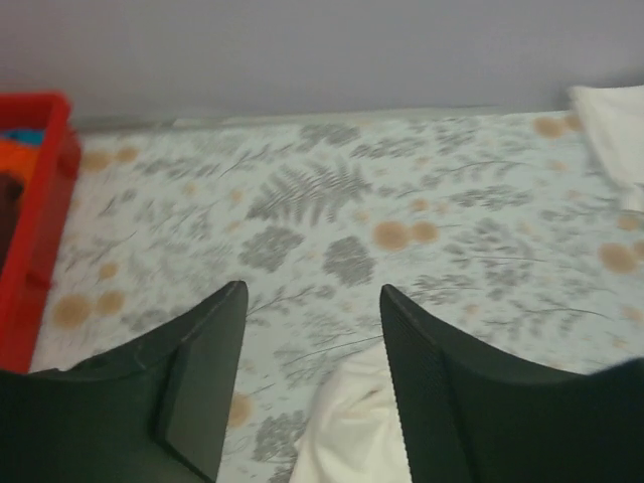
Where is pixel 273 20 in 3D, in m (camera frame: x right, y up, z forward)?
(-0.046, 0.254, 0.443)

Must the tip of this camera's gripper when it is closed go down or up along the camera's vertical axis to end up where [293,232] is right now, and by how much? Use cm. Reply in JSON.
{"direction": "up", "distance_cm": 3.2}

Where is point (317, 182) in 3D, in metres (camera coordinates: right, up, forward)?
(0.004, 0.078, 0.494)

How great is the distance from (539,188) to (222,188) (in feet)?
1.31

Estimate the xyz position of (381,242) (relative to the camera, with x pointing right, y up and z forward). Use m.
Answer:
(0.078, 0.004, 0.456)

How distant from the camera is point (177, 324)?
10.1 centimetres

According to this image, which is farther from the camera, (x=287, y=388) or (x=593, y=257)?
(x=593, y=257)

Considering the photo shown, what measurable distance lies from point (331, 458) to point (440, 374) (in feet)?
1.04

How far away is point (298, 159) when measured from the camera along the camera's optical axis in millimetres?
510

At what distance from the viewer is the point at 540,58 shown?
0.52m

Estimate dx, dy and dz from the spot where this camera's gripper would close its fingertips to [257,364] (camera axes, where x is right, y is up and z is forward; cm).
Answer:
(-5.5, -10.1, 24.2)

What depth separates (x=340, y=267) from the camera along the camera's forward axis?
1.447 feet

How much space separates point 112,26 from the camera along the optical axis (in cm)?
43.2

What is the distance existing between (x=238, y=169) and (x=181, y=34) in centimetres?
16.4

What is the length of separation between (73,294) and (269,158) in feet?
0.90

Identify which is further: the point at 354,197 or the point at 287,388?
the point at 354,197

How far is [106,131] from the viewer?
20.95 inches

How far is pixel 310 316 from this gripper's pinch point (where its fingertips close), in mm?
271

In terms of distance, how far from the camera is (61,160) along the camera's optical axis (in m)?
0.44

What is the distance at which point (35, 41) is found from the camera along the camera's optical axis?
0.44 meters

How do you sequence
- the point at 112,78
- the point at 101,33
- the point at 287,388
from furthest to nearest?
the point at 112,78 > the point at 101,33 > the point at 287,388

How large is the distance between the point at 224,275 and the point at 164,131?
0.23 meters

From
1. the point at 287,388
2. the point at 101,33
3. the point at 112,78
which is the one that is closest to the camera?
the point at 287,388

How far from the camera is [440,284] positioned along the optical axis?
433 millimetres

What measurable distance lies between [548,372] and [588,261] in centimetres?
46.5

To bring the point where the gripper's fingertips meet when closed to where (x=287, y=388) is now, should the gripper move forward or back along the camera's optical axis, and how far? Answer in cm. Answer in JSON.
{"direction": "forward", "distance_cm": 23.2}
